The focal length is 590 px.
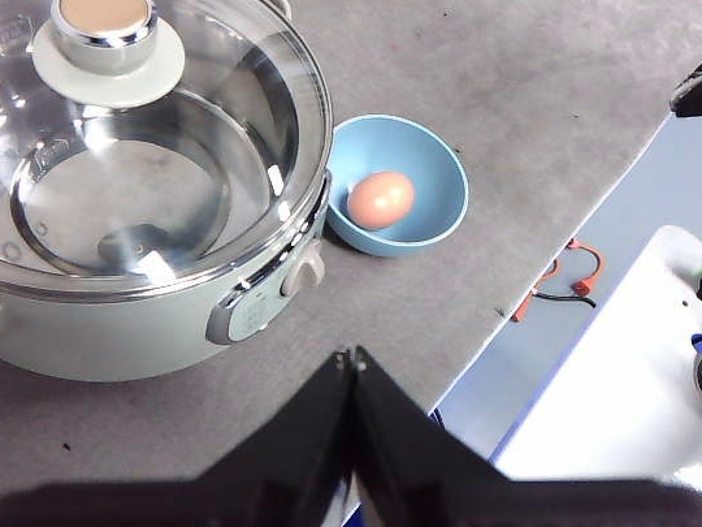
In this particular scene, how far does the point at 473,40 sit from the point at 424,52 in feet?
0.21

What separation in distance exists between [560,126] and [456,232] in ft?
0.60

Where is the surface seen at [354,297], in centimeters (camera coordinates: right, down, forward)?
(0.2, 2.6, 44.7)

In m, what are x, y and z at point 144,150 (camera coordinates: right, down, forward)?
(-0.144, -0.079, 0.413)

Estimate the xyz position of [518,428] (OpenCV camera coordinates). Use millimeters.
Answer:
(120, 118, 428)

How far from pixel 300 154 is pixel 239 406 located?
0.17 m

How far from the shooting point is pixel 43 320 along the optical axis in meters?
0.27

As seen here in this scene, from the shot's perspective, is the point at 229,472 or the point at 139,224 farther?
the point at 139,224

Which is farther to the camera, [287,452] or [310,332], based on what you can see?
[310,332]

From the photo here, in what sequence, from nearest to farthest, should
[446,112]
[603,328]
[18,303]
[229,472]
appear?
1. [229,472]
2. [18,303]
3. [603,328]
4. [446,112]

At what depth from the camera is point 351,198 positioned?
0.45 meters

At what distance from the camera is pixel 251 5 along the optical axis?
0.38 m

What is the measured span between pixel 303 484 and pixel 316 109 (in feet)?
0.97

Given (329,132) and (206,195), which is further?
(206,195)

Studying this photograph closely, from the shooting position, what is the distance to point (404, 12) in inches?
23.98

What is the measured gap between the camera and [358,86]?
54.8 cm

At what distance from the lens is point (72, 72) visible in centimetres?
27.7

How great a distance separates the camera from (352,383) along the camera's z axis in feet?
0.36

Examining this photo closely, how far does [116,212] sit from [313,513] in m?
0.35

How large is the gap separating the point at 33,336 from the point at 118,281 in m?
0.06

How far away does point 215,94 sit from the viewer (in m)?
0.41

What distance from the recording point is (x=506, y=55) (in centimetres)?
61.4

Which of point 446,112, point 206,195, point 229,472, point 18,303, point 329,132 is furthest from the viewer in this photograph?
point 446,112
